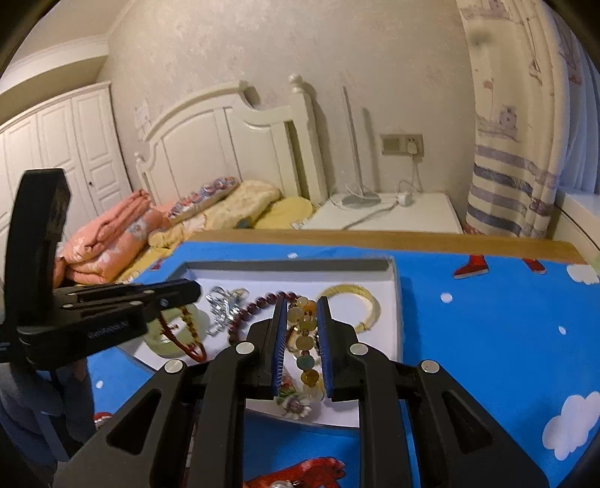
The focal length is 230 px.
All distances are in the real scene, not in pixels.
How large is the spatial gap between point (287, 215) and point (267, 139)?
15.47 inches

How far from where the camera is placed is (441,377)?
0.054 metres

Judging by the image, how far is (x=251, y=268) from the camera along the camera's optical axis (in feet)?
0.944

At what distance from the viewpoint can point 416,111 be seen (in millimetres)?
703

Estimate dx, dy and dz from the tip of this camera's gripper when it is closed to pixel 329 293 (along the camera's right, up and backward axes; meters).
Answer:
(0.027, -0.010, -0.108)

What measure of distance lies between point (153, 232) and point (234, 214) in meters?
0.524

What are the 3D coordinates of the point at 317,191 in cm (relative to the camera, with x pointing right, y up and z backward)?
(7.1, 25.3, -100.9)

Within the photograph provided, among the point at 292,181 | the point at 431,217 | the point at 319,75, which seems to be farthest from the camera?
the point at 292,181

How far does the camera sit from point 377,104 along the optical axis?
2.471 feet

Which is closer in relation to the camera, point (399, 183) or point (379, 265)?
point (379, 265)

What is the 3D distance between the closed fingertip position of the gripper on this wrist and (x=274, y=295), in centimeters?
12.3

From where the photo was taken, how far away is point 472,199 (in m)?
0.539

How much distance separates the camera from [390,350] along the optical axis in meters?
0.166

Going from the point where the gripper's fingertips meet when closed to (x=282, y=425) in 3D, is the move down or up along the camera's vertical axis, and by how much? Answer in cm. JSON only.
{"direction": "down", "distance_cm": 8.8}

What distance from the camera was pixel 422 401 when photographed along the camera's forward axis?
0.050 meters

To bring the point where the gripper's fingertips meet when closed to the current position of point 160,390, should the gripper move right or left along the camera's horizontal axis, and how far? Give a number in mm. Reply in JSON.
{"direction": "left", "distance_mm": 42}

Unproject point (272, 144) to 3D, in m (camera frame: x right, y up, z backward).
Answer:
(-0.135, 0.478, -0.987)

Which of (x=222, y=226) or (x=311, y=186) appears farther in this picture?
(x=311, y=186)

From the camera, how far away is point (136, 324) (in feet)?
0.318

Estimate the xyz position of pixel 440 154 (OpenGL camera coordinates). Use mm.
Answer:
(554, 373, -747)

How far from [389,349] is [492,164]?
0.605 meters

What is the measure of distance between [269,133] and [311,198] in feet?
1.192

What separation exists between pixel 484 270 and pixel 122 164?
2584 millimetres

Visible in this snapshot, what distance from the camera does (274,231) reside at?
0.416m

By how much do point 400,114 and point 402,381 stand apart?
954mm

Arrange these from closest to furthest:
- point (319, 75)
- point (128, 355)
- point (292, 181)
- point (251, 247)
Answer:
1. point (128, 355)
2. point (251, 247)
3. point (319, 75)
4. point (292, 181)

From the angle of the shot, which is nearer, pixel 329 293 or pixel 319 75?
pixel 329 293
